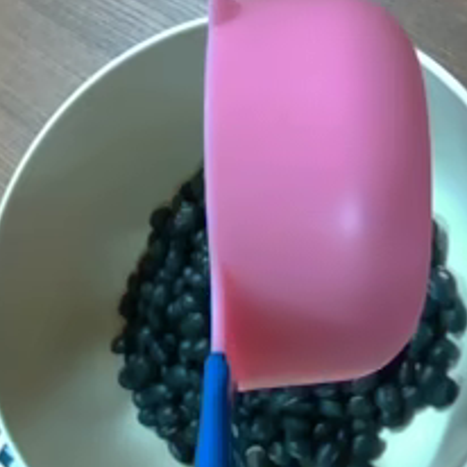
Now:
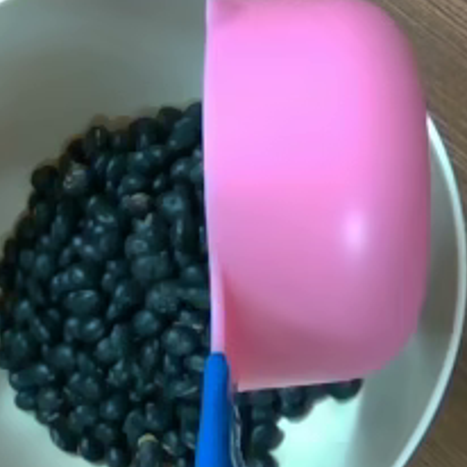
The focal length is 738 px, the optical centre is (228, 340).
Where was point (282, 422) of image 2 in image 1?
[383, 433]
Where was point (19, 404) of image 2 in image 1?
[141, 421]
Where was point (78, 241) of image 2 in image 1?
[188, 271]
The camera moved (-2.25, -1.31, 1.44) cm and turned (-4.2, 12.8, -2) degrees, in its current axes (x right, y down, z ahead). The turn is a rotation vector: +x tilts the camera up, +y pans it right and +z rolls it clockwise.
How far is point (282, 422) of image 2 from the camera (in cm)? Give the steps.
Same point in image 1: (383, 433)
Lens distortion: small
Without the rotation = (383, 433) rotated by (4.2, -12.8, 2) degrees = (213, 379)
Parallax in x = 213 - 282 = -69 px
Pixels from centre = 213 - 228 = -15 px
Depth = (focal length · move right - pixels from centre · move ahead) / parallax = (738 · (-2.25) - (-15) · 1.44) / (-69) = (-1660.5 - (-21.6)) / (-69) = -1638.9 / (-69) = 23.8 cm
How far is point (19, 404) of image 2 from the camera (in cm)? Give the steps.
Same point in image 1: (141, 421)
Lens distortion: small
Without the rotation = (141, 421) rotated by (4.2, -12.8, 2) degrees = (-35, 363)
Parallax in x = -35 - 19 = -54 px
Pixels from centre = -35 - 228 = -263 px
Depth = (focal length · move right - pixels from centre · move ahead) / parallax = (738 · (-2.25) - (-263) · 1.44) / (-54) = (-1660.5 - (-378.72)) / (-54) = -1281.78 / (-54) = 23.7 cm
